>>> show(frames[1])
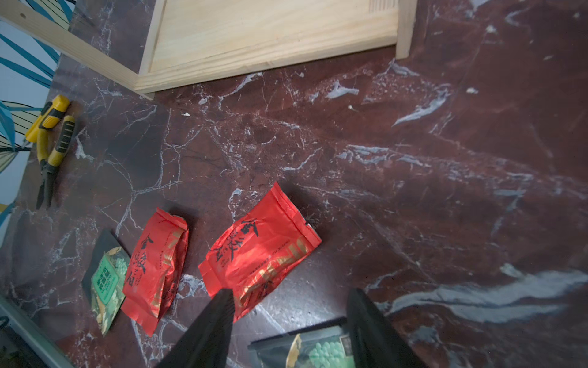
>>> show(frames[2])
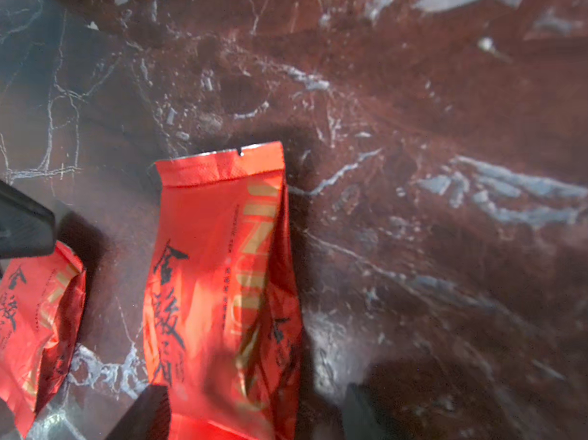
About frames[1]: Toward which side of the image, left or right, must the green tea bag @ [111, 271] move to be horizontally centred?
right

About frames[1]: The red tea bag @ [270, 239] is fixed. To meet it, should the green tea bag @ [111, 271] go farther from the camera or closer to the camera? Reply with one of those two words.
closer

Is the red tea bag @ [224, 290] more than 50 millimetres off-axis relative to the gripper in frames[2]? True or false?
False

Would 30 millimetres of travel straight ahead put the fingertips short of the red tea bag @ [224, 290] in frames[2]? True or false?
False

